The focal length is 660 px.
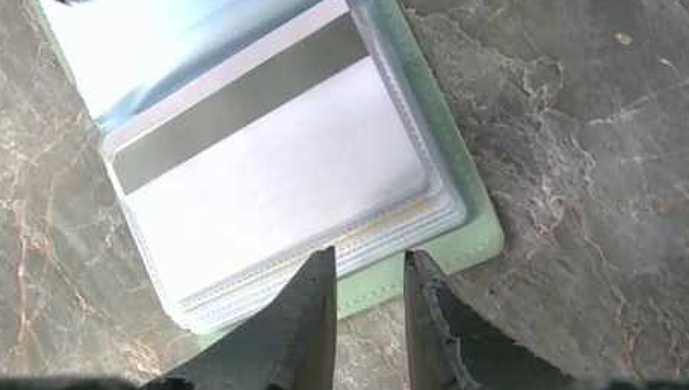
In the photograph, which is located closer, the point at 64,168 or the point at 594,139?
the point at 594,139

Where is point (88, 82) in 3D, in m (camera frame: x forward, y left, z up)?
(0.203, 0.078, 0.035)

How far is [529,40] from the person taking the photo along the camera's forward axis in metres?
0.170

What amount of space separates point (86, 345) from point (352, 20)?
15.2 centimetres

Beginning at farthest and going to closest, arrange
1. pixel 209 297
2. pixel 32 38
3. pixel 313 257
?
1. pixel 32 38
2. pixel 209 297
3. pixel 313 257

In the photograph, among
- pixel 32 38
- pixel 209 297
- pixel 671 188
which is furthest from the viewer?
pixel 32 38

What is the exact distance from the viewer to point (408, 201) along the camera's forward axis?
16.7 cm

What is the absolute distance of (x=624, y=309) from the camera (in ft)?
0.572

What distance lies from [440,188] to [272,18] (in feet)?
0.217

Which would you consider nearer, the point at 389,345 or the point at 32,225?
the point at 389,345

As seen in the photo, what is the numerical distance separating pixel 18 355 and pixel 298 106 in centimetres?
15.5

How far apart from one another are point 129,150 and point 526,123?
0.373ft

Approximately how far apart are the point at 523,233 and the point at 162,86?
0.112 m

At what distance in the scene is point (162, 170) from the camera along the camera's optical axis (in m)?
0.191

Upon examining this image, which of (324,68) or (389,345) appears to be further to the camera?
(389,345)

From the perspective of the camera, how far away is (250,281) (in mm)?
186

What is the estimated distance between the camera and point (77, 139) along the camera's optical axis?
222 mm

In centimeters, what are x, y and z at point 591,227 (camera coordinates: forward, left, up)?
(17.3, -6.7, -0.9)

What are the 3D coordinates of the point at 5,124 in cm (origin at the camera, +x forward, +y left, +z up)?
(23.1, 11.7, 2.4)

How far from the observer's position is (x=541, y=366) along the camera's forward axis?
81 mm

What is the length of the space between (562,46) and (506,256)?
0.194ft

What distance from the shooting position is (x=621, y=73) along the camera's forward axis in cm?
16.4

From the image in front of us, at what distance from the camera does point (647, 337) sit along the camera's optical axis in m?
0.174
